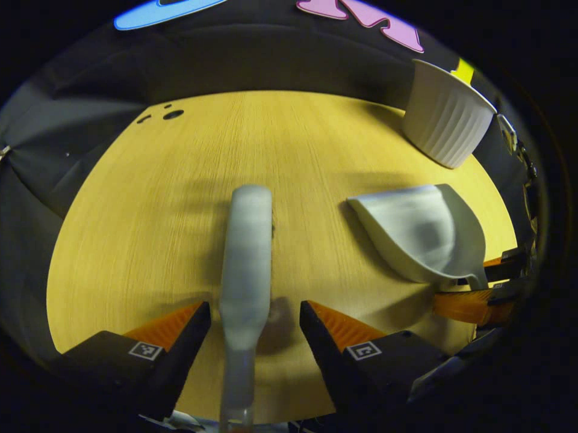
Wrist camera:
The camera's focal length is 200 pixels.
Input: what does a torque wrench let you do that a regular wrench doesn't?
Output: it lets you tighten a bolt to a specific torque so it isn't too loose or too tight.
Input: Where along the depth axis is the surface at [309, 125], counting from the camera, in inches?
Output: 13.7 inches
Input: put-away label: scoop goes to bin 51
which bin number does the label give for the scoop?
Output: bin 51
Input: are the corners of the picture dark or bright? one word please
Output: dark
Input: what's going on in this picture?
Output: a fisheye view of a light wooden table with a long pale tool between two black and orange gripper fingers, a white scoop held by another gripper on the right, and a white ribbed cup behind it.
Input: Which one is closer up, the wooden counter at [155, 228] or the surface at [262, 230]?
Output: The surface at [262, 230]
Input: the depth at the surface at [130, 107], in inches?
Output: 14.4 inches
